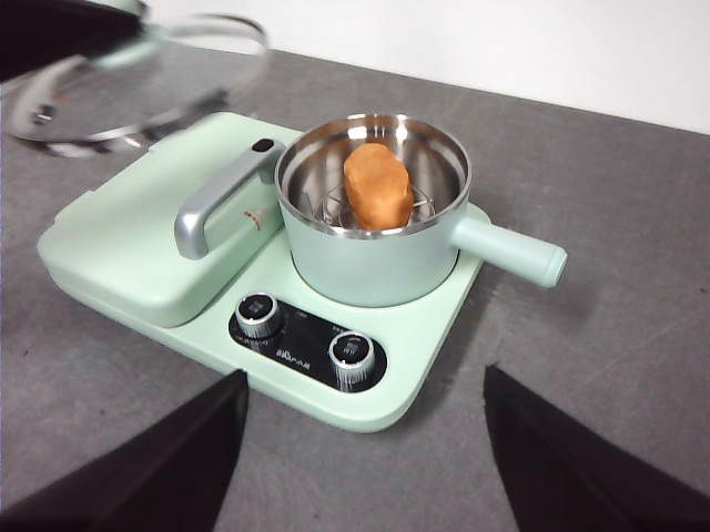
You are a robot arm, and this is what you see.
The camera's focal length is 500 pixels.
(1) How far from the camera would you say the potato at (377, 185) is?
Solution: About 39.0 cm from the camera.
(2) How far from the camera would you say the mint-green steamer pot at (372, 262) is?
Solution: About 36.9 cm from the camera.
(3) How far from the camera would you say the surface at (511, 407) is?
Solution: About 10.0 cm from the camera.
(4) How far from the camera would you say the surface at (579, 53) is?
Solution: About 67.0 cm from the camera.
(5) How far from the camera would you say the surface at (617, 423) is?
Solution: About 39.1 cm from the camera.
